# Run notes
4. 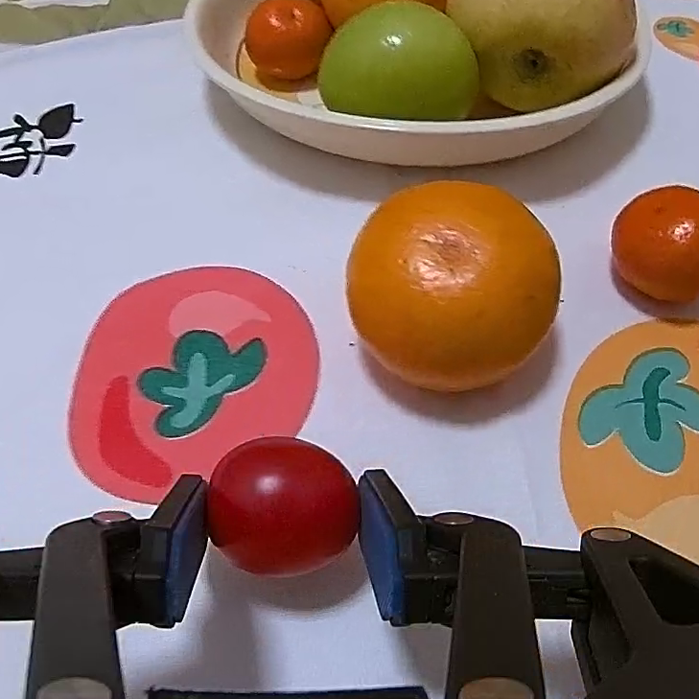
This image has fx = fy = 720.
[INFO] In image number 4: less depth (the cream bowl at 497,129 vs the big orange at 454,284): big orange
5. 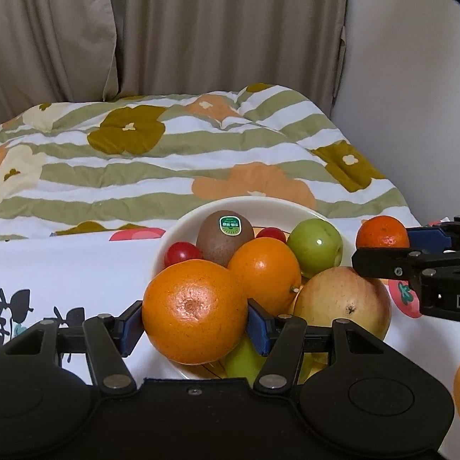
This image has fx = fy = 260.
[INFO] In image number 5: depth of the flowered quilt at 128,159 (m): 0.705
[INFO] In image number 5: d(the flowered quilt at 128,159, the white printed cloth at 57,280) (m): 0.553
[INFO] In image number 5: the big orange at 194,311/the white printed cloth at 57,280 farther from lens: white printed cloth
